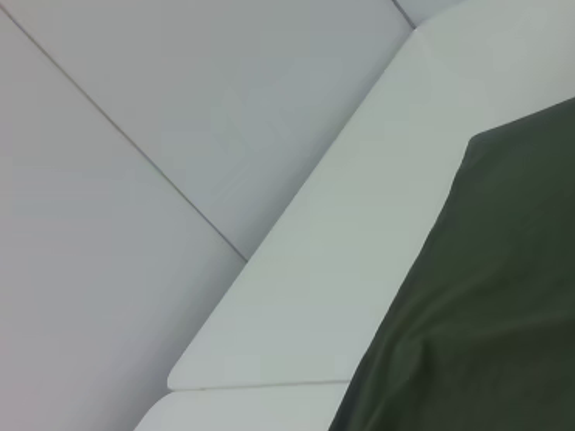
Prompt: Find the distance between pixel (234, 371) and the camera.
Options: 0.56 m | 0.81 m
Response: 0.81 m

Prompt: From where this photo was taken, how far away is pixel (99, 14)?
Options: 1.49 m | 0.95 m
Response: 0.95 m

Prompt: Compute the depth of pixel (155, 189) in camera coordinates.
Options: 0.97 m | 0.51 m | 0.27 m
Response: 0.97 m

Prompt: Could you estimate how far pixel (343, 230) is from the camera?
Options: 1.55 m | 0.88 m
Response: 0.88 m

